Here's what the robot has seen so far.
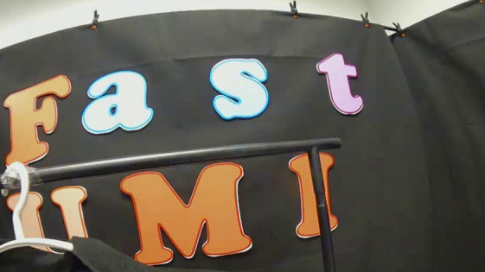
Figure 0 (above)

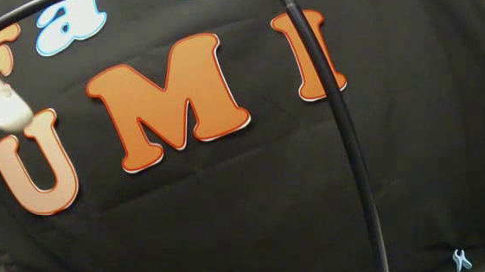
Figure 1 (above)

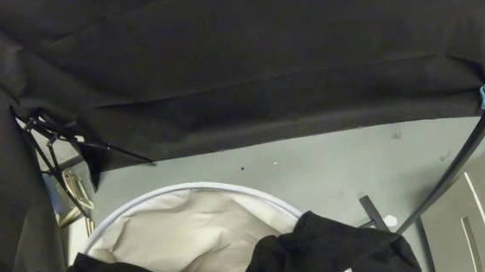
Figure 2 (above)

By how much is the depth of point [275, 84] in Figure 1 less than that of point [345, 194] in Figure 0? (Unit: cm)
15.8 centimetres
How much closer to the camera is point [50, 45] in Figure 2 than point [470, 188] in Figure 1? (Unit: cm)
32.8 centimetres
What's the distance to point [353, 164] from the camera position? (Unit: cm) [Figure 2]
90.6 centimetres
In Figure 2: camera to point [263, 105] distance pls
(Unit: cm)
87.7 centimetres
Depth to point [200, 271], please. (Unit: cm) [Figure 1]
78.8 centimetres
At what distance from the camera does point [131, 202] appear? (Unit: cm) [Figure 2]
36.4 centimetres
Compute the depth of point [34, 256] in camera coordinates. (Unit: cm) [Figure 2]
61.1 centimetres
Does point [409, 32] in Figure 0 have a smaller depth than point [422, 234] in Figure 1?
no
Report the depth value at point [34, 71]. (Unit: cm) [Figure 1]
65.7 centimetres
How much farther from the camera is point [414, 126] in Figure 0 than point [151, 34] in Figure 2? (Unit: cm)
48.1 centimetres
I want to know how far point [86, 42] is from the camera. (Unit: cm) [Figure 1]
68.8 centimetres
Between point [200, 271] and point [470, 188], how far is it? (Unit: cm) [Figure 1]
118.8 centimetres
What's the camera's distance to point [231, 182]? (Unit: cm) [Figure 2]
94.3 centimetres
